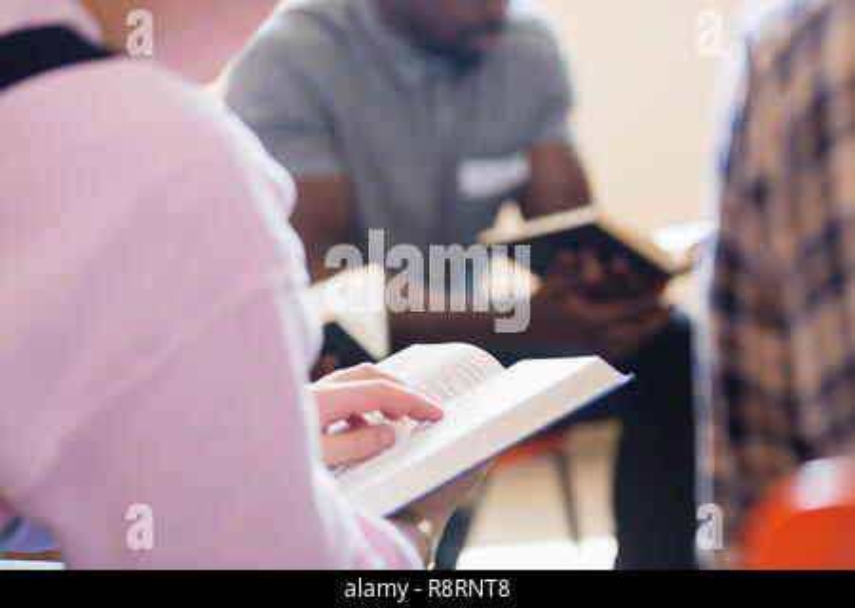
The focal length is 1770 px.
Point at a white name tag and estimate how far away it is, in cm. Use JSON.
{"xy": [493, 175], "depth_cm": 213.0}
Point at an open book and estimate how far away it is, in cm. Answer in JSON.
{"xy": [470, 417], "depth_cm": 113.4}
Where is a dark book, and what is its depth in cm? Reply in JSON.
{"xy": [603, 242], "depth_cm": 174.3}
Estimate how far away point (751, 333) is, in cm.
123.0
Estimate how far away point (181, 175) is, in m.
0.977
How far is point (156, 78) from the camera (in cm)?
99.0
